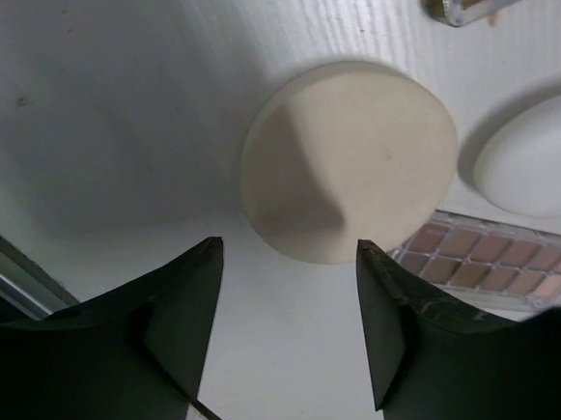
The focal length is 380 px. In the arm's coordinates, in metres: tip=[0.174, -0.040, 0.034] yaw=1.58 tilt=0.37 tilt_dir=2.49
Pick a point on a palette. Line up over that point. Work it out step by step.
Palette: pixel (494, 265)
Going straight down, the gripper lands at: (281, 224)
Gap right in the picture ≈ 0.119 m
Gap up in the picture ≈ -0.048 m
Picture right, in the arm's axes = (cos(yaw), sin(yaw)) = (cos(1.58), sin(1.58)) = (-0.009, 1.000)
Picture up, in the arm's axes = (-sin(yaw), cos(yaw)) = (-1.000, -0.009)
Move = gap right × picture right + gap up × picture up = 0.119 × (-0.009, 1.000) + (-0.048) × (-1.000, -0.009) = (0.047, 0.119) m
Target = tip + move = (0.174, -0.040) + (0.047, 0.119) = (0.221, 0.079) m
Distance to move = √(0.047² + 0.119²) = 0.128 m
Lined up already (within 0.02 m)? 0.128 ≥ 0.02, so no
